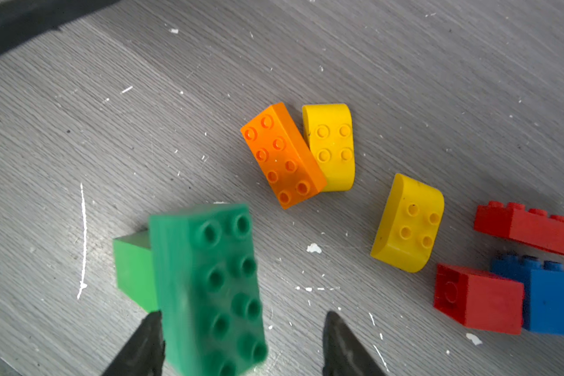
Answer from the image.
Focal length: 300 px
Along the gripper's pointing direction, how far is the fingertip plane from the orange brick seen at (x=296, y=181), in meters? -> about 0.111 m
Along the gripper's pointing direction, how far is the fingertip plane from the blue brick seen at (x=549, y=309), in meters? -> about 0.071 m
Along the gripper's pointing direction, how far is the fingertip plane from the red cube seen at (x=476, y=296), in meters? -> about 0.074 m
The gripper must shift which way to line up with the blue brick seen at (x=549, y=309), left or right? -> right
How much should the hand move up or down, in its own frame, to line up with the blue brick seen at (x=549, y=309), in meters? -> down by 0.082 m
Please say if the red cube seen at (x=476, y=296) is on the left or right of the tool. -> right
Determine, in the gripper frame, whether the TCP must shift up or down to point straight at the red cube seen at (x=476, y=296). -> down
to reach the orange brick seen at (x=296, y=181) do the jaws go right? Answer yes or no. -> yes
